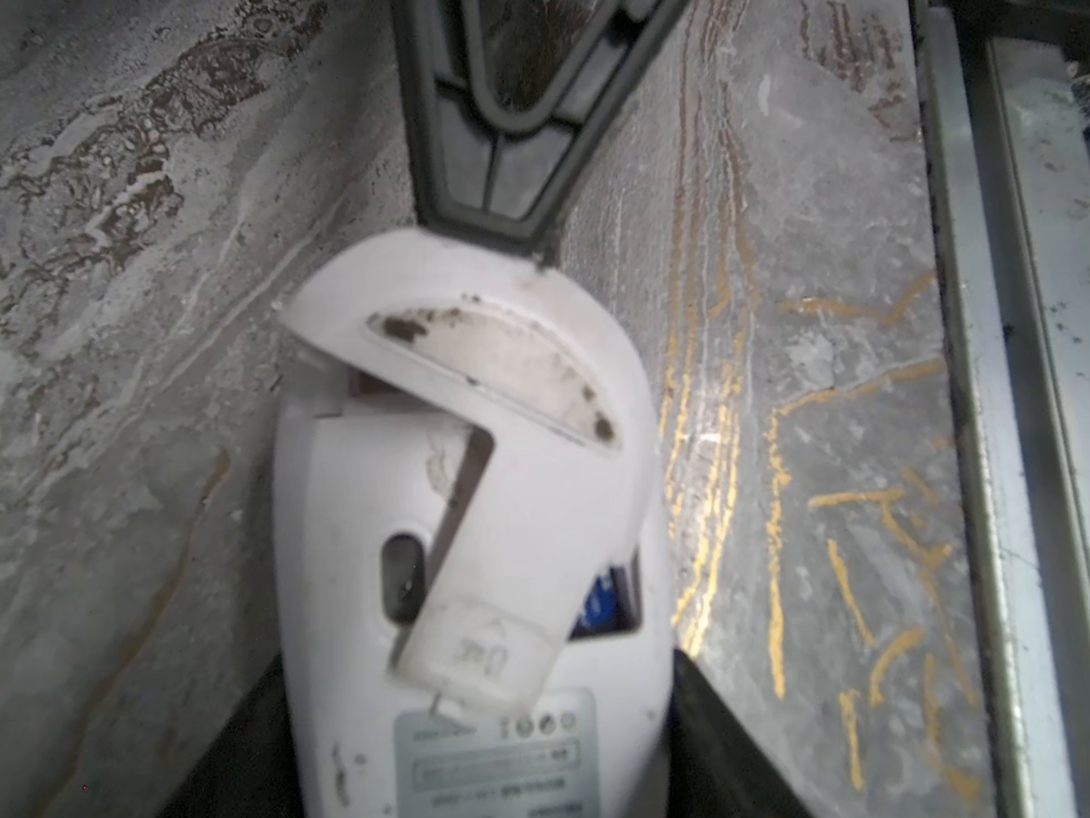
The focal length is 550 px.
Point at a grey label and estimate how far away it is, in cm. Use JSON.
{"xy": [496, 784], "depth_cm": 7.2}
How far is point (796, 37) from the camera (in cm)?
15.9
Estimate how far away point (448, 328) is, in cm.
7.6
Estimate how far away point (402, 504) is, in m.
0.07
